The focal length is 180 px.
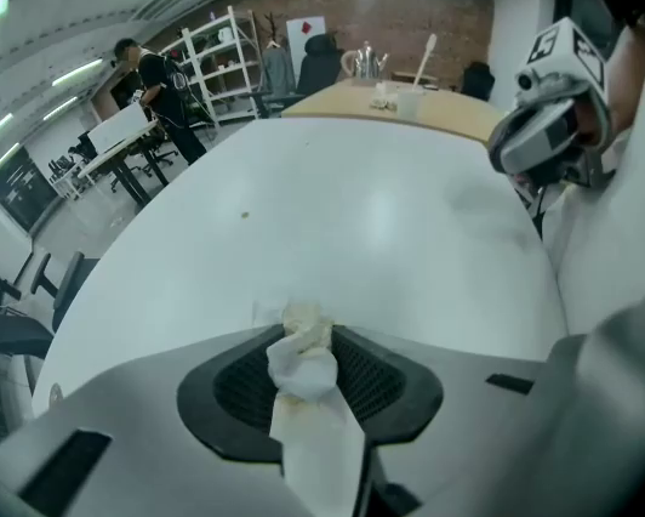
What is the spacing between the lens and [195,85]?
77.96 inches

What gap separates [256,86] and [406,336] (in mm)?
4004

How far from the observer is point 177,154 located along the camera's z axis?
2.162 m

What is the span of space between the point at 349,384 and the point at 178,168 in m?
2.951

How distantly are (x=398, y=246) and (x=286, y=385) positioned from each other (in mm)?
147

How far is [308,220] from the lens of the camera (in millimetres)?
192

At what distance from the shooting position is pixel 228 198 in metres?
0.220

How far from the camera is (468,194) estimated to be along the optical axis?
0.692 ft

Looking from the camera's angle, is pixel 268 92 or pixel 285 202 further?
pixel 268 92

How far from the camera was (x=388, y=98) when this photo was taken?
1.383 feet

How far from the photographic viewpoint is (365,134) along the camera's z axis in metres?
0.315

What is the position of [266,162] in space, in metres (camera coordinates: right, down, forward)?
(-0.092, -0.160, 0.269)

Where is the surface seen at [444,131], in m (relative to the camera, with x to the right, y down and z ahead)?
(0.326, -0.318, 0.368)

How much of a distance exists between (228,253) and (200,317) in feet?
0.223

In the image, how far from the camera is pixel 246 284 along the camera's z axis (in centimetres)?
15.3

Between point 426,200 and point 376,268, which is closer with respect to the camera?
point 376,268

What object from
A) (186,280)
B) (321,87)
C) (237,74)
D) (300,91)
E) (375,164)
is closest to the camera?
(186,280)
